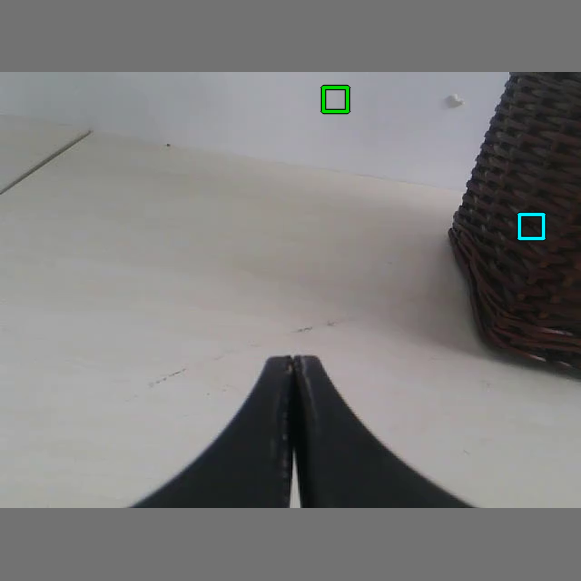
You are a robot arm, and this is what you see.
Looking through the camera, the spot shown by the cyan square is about 36.4cm away.
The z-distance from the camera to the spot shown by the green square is 59.6cm.
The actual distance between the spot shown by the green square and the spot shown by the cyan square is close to 32.9cm.
